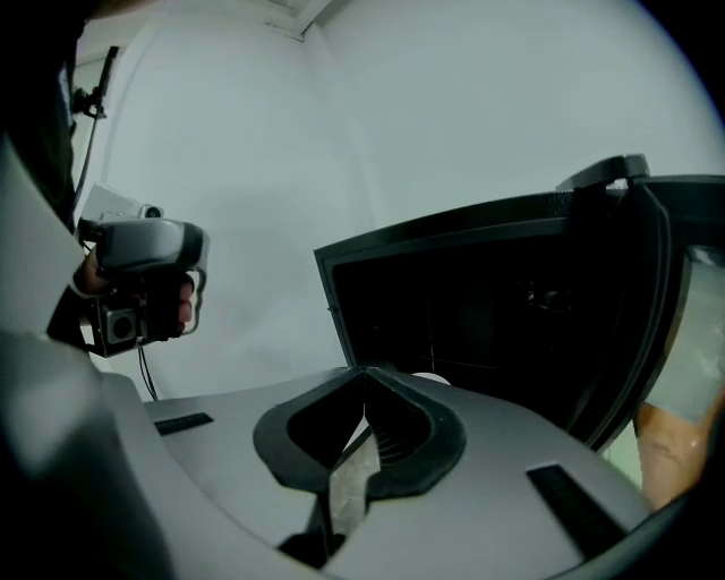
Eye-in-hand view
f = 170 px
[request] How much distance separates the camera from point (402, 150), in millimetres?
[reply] 629 millimetres
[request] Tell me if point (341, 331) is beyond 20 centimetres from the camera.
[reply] yep
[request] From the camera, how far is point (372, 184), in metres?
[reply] 0.783 metres
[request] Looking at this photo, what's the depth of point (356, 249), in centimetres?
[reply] 23.9 centimetres
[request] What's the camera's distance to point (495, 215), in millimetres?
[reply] 123 millimetres
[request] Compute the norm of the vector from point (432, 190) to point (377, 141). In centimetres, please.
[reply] 37.7 centimetres
